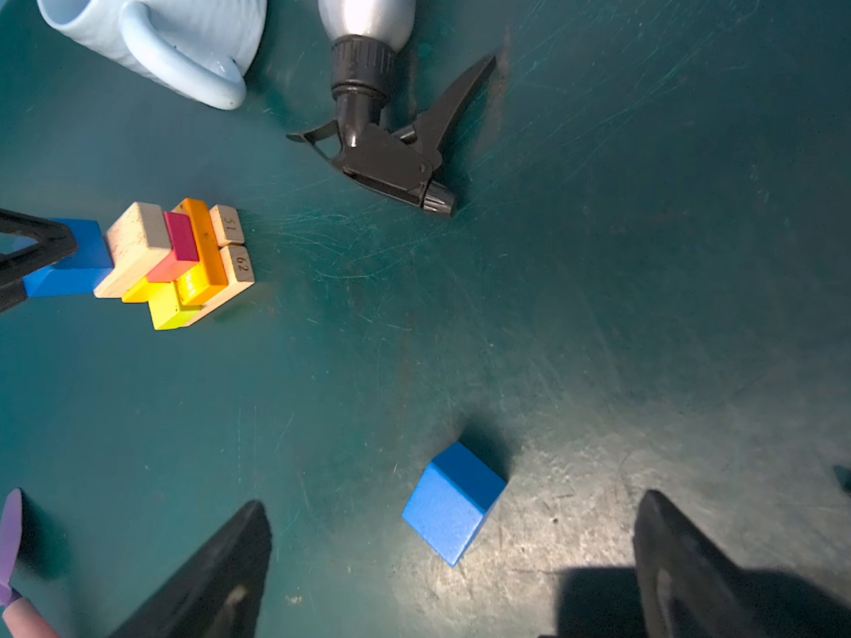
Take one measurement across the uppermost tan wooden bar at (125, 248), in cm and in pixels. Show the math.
Physical size ≈ 3.3 cm
Edges: (108, 230), (148, 272)
Size in pixels = sqrt((148 - 108)^2 + (272 - 230)^2) = 58 px
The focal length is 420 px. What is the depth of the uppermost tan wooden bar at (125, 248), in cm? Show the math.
Depth = focal length * physical size / size in pixels = 420 * 3.3 / 58 = 23.9 cm
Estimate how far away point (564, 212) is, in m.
0.19
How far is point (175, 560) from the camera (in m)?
0.30
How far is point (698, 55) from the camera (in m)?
0.17
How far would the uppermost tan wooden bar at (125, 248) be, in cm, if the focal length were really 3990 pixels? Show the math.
Depth = focal length * physical size / size in pixels = 3990 * 3.3 / 58 = 227.0 cm
